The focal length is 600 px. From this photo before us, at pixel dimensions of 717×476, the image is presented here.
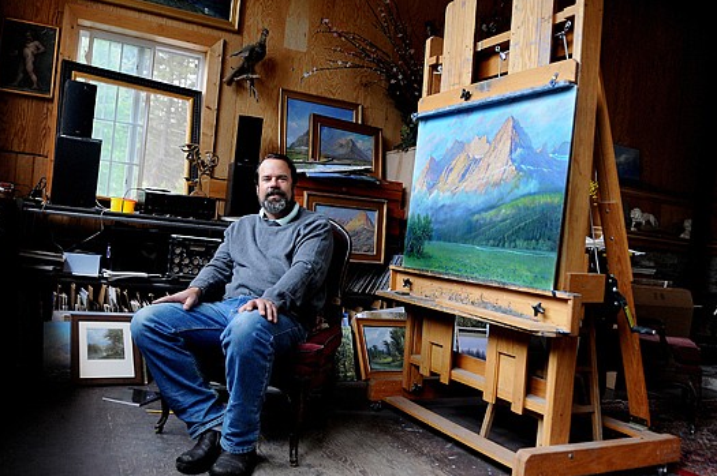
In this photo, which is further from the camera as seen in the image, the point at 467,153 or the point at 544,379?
the point at 467,153

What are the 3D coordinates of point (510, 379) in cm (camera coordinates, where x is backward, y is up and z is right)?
(-242, -57, 61)

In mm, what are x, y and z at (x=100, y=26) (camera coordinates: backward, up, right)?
(-3866, 1355, -1654)

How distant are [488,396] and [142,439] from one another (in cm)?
140

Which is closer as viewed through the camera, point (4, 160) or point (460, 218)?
point (460, 218)

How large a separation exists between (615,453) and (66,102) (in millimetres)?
3129

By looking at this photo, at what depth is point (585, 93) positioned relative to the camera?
2.27 meters

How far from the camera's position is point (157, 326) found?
2270mm

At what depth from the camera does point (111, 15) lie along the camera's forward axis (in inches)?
151

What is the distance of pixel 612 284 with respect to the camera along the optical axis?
8.08ft

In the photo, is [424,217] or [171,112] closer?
[424,217]

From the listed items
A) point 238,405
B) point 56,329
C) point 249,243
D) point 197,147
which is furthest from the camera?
point 197,147

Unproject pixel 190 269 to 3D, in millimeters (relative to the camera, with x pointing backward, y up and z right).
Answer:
(-3478, -182, -971)

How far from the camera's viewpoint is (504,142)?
2.53 metres

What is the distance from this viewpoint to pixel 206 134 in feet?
13.5

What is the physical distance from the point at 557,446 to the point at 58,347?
8.20 feet

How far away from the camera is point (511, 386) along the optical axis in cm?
240

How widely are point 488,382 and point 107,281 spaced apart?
2.07 metres

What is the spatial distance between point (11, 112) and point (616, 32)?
549 cm

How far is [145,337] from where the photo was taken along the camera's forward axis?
226cm

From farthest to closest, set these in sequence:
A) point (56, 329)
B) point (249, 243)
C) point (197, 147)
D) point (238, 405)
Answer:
point (197, 147)
point (56, 329)
point (249, 243)
point (238, 405)

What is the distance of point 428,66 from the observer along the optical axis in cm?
308

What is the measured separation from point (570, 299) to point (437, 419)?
34.4 inches
